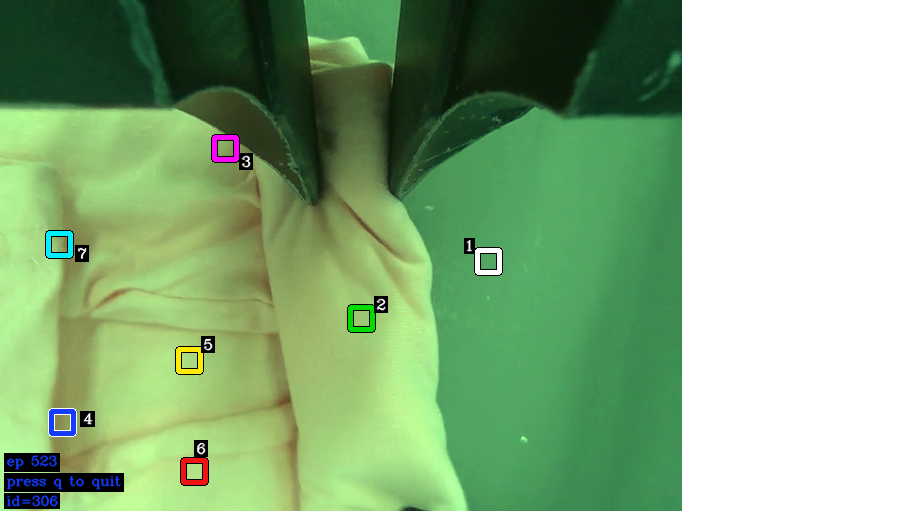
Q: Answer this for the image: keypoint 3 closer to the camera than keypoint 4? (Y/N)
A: N.
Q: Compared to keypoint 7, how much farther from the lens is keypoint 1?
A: The distance from the camera to keypoint 1 exceeds that to keypoint 7 by 0.077 metres.
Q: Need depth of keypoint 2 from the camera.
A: The depth of keypoint 2 is 0.131 metres.
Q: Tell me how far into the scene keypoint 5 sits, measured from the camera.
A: The depth of keypoint 5 is 0.145 metres.
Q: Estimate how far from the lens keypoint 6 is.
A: The picture puts keypoint 6 at a depth of 0.142 metres.
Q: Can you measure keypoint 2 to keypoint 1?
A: From keypoint 2 to keypoint 1 it is 0.089 metres.
